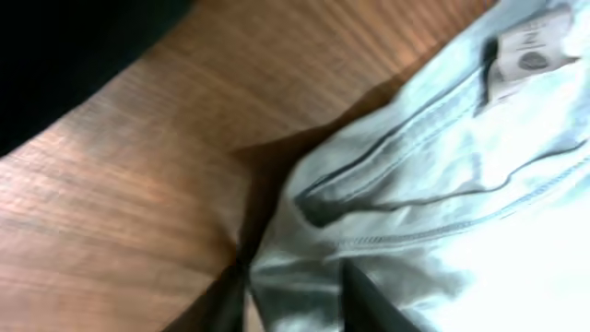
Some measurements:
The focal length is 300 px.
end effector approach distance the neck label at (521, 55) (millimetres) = 13
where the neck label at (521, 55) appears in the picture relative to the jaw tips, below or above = above
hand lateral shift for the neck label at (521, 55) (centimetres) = right: 6.1
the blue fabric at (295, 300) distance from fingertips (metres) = 0.014
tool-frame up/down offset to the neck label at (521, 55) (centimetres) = up: 6.4
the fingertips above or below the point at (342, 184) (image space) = below
